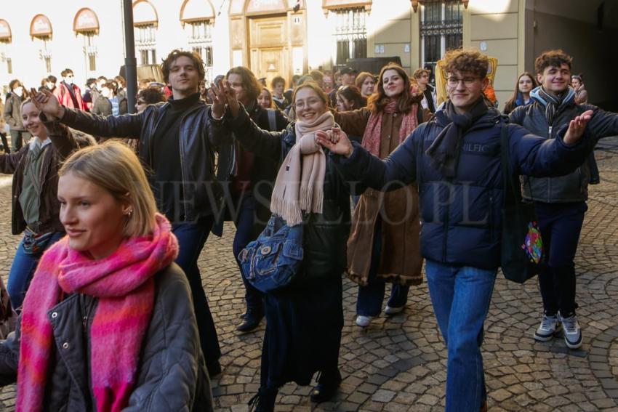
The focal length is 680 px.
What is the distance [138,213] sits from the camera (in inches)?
85.0

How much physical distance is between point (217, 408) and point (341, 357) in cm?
103

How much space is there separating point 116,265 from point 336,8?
57.8 feet

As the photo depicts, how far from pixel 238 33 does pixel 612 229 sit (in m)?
14.8

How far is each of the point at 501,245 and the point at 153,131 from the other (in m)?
2.32

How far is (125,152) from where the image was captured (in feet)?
7.25

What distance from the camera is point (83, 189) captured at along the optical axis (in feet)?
6.86

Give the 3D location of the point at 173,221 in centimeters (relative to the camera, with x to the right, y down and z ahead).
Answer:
(-87, 10, 434)

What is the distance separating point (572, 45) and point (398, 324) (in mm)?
18571

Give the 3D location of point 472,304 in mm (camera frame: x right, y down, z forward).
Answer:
(811, 485, 3359)

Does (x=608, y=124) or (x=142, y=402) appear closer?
(x=142, y=402)

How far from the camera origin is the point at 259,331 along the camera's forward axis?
5176 mm

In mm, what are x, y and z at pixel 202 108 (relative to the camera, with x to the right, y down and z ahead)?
(-688, -630, 4391)

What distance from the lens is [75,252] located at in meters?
2.13

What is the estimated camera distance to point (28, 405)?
2.02 meters

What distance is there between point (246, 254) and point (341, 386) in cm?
110

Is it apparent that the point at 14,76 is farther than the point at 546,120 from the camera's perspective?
Yes

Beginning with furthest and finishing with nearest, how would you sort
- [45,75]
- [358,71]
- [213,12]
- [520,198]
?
[45,75] → [213,12] → [358,71] → [520,198]

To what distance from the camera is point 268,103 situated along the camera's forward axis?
7891 mm

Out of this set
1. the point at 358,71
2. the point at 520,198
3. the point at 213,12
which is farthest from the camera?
the point at 213,12

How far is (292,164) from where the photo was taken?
12.7 ft

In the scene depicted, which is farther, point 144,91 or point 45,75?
point 45,75

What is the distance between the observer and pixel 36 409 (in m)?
2.02
